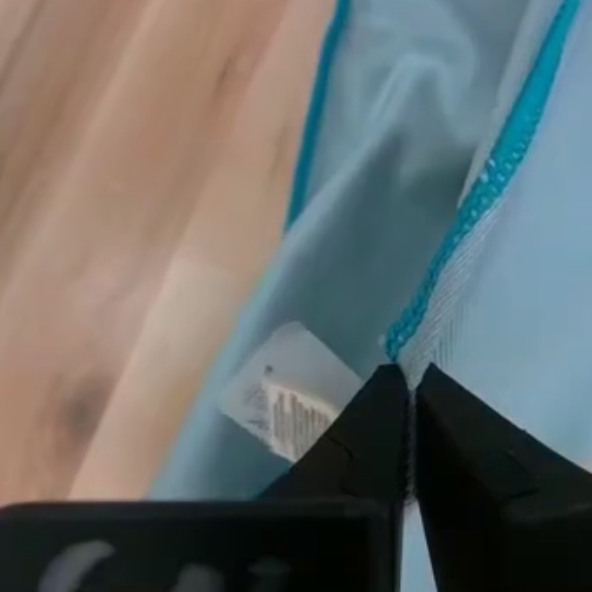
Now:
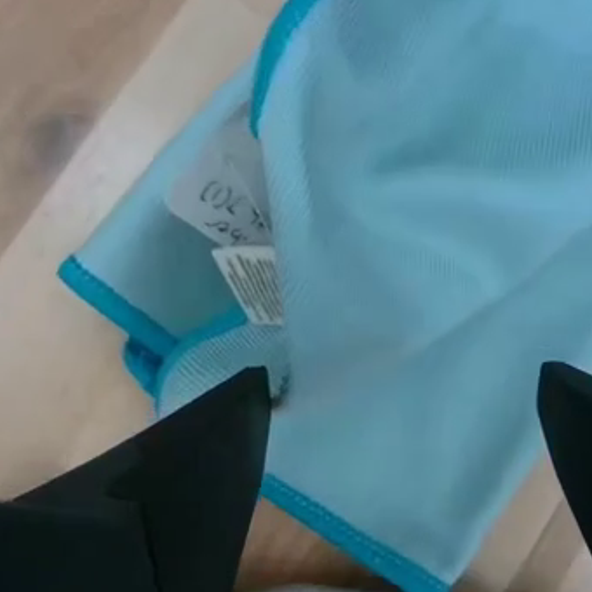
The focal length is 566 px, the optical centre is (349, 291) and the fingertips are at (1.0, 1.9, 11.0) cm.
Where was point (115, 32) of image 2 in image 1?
[113, 314]
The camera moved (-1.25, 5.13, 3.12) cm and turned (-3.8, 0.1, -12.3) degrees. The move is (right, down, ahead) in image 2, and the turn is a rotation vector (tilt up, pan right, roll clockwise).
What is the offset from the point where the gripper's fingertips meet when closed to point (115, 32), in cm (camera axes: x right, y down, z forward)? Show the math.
Same point in image 1: (113, 314)
Lens distortion: small
Without the rotation = (113, 314) rotated by (3.8, -0.1, 12.3) degrees = (116, 226)
Shift in y = 226 - 32 = 194 px
Pixels from centre = 226 - 291 = -65 px
Depth = (focal length × move down - pixels from centre × move ahead) / shift = (566 × 5.13 - (-65) × 3.12) / 194 = (2903.58 - (-202.8)) / 194 = 3106.38 / 194 = 16.0 cm
Right of the camera = (x - centre x) × depth / focal length = (115 - 349) × 16.0 / 566 = -6.6 cm
Down from the camera = (y - centre y) × depth / focal length = (32 - 291) × 16.0 / 566 = -7.3 cm
From the fingertips = (right, down, depth) - fingertips = (-6.6, -7.3, 16.0) - (1.0, 1.9, 11.0) = (-7.6, -9.2, 5.0) cm
Would closing now pinch that exact spot? no
